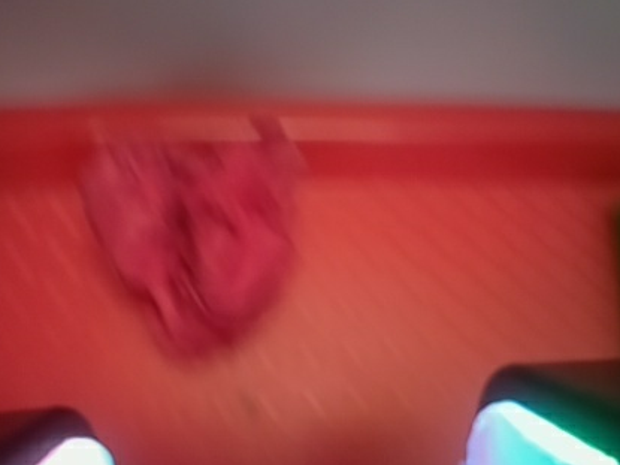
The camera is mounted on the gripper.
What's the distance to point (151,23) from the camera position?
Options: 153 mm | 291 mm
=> 153 mm
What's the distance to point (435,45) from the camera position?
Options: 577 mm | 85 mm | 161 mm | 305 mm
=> 161 mm
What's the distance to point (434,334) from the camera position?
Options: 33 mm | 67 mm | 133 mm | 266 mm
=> 133 mm
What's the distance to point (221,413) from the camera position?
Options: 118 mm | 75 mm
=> 118 mm
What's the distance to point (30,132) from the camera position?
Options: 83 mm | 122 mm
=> 122 mm
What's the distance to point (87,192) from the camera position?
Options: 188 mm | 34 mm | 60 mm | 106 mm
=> 106 mm
